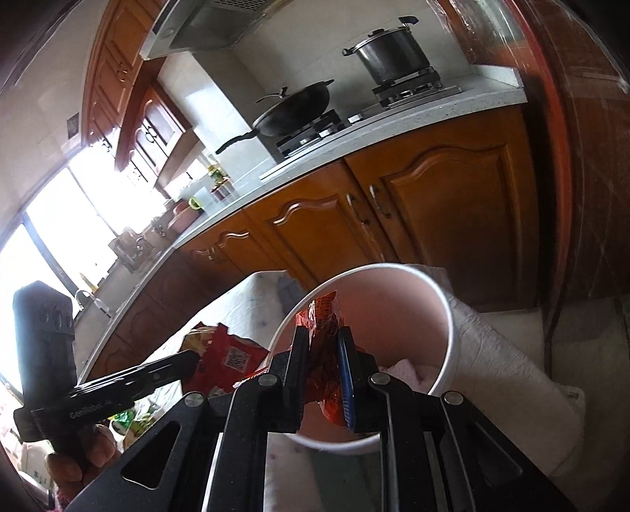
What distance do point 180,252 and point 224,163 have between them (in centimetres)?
68.4

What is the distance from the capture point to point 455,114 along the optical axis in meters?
0.337

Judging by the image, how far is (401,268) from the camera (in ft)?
0.794

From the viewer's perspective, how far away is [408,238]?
0.656 meters

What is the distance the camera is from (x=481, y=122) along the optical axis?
33.8 cm

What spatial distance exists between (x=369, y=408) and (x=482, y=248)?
65.7 cm

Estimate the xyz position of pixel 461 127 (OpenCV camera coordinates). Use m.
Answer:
(0.286, -0.291, 0.367)

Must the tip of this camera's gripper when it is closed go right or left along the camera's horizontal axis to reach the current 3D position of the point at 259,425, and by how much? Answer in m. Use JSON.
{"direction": "left", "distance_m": 0.019}

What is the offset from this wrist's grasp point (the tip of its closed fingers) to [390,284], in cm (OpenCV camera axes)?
(7.9, -2.0, 14.0)

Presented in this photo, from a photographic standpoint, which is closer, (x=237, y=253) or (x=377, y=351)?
(x=377, y=351)

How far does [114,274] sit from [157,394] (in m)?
1.624

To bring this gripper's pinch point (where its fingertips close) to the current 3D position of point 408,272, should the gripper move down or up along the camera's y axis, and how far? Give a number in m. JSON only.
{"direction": "up", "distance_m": 0.034}

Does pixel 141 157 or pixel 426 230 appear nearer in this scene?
pixel 426 230

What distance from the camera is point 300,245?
0.869m

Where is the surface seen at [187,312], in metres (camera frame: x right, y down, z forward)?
(-0.883, 0.278, 1.434)

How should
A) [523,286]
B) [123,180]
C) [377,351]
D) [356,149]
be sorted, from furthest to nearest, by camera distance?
[123,180], [523,286], [356,149], [377,351]

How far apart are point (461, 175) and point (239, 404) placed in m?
0.575

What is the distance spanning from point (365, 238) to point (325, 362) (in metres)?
0.630

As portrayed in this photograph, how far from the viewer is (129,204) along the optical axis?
163.9 cm

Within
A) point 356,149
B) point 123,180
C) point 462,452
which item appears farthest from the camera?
point 123,180

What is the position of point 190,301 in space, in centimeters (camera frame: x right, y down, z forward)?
(-86.8, 20.5, 145.4)

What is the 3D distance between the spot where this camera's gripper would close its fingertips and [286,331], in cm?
16.2

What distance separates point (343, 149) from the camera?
510mm

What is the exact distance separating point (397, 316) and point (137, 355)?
1.567m

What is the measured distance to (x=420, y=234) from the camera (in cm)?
62.5

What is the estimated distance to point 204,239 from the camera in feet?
3.741
